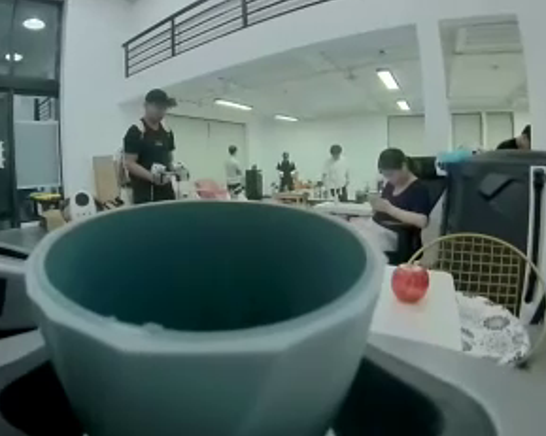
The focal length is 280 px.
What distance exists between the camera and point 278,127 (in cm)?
698.0

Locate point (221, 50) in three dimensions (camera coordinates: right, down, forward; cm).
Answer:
(-64.7, -238.8, 360.7)

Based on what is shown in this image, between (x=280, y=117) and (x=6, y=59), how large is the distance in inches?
237.59

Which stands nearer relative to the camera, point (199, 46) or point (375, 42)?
point (375, 42)

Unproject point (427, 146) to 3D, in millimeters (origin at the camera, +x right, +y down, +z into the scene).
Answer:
(1499, -652, 2621)

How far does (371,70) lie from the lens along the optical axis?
4080mm

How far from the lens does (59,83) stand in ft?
13.429

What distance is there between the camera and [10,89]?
334.0 cm

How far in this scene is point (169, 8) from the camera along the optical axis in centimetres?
420.2

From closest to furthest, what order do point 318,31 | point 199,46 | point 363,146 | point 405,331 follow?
point 405,331, point 318,31, point 199,46, point 363,146

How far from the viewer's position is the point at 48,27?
3656 millimetres

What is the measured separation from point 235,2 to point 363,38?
2.037 m

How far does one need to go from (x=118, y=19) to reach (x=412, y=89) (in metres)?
6.102

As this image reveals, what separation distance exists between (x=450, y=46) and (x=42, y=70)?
646.1 cm

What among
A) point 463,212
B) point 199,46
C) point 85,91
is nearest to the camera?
point 463,212

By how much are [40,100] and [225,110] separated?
4.131 meters

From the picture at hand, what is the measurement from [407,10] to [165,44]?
397.5 cm

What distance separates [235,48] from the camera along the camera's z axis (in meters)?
3.494

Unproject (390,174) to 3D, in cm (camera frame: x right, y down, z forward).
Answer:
(77.6, -27.4, 186.7)

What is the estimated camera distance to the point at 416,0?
2.286 meters

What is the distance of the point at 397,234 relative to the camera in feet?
5.951

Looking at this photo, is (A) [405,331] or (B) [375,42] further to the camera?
(B) [375,42]

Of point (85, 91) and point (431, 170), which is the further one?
point (85, 91)
